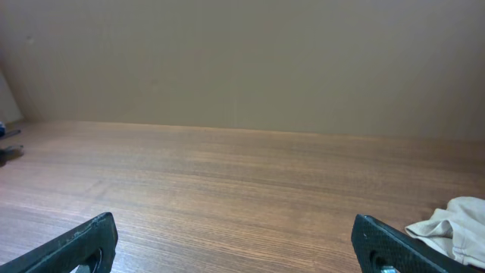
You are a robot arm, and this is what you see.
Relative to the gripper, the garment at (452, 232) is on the right.
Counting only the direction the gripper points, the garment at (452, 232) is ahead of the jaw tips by 5.6 inches.
